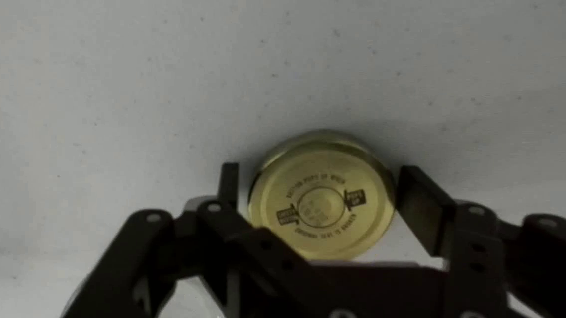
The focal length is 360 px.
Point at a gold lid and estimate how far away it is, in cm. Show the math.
Position in the image: (322, 193)
Edges: (267, 158), (383, 232)
Apparent span = √((383 − 267)² + (232 − 158)²) = 138 px
Real span ≈ 6.2 cm
Depth = focal length × real span / apparent span = 360 × 6.2 / 138 = 16.2 cm
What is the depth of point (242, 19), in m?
0.15
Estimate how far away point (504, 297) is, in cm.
7.6
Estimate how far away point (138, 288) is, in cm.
8.6
